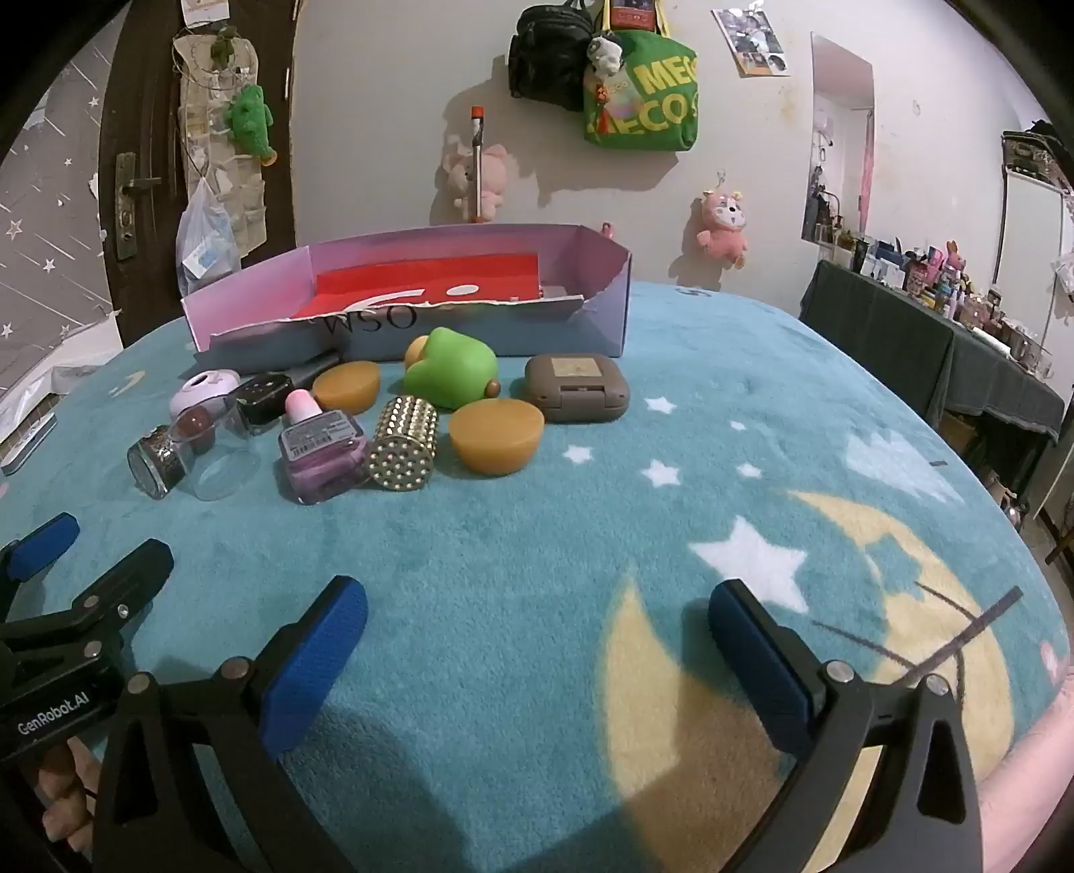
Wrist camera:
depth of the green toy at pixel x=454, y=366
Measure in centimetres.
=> The depth is 18.2 centimetres.
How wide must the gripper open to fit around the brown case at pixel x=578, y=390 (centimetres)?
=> It's about 4.8 centimetres across.
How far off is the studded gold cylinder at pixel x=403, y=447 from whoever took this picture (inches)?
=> 5.5 inches from the camera.
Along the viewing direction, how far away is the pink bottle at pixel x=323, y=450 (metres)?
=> Looks like 0.137 metres.
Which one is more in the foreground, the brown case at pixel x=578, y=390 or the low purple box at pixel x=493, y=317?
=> The brown case, it seems.
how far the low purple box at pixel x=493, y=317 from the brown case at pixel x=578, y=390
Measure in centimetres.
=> Straight line: 7.9 centimetres.
